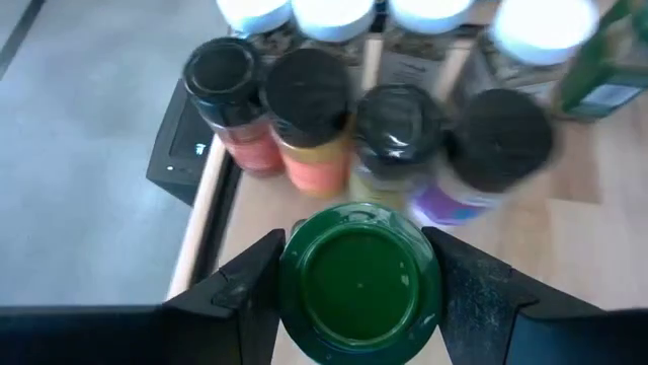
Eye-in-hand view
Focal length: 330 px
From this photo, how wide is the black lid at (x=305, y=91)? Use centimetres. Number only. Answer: 4.0
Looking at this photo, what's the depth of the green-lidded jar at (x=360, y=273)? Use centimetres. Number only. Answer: 8.1
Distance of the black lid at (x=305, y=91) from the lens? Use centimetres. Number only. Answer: 15.7
